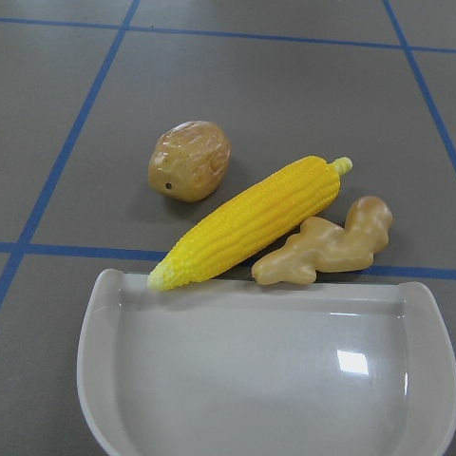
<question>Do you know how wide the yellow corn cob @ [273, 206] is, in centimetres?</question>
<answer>About 4.3 cm, judging by the image.</answer>
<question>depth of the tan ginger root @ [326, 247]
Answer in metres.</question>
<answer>0.336 m.</answer>
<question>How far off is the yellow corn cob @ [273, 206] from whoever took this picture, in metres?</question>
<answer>I'd estimate 0.336 m.</answer>
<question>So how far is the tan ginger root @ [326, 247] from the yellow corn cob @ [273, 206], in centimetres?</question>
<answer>It's about 5.1 cm.</answer>
